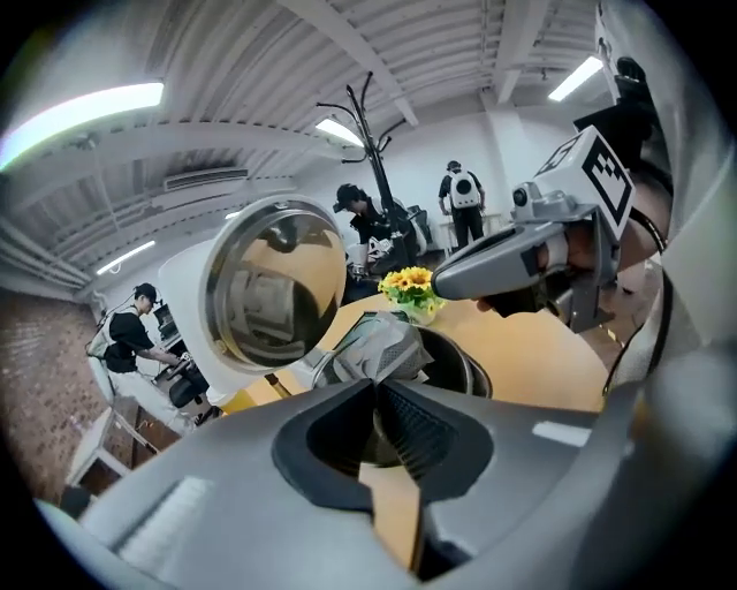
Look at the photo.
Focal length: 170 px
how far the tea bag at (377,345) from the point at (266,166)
Around 13.2 feet

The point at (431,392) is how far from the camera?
Around 0.3 feet

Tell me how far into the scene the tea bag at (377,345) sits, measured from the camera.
Around 0.4 feet

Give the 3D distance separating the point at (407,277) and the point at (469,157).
Around 11.1 feet

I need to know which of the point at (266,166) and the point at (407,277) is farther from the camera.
The point at (266,166)

